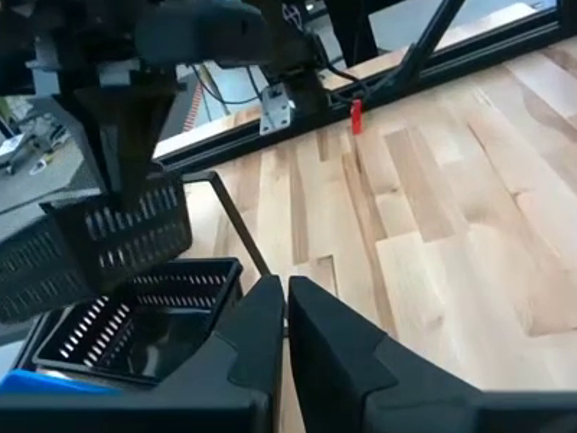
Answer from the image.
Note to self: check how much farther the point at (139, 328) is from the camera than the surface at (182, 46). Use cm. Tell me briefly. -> It's 24.9cm farther away.
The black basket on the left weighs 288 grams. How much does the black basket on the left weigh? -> It weighs 288 grams.
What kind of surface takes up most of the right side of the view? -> It is a light wooden tabletop made of joined planks.
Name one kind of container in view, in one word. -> Basket
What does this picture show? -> A robot's gripper is seen over a wooden work table, with black slotted baskets and another dark robotic arm on the left.
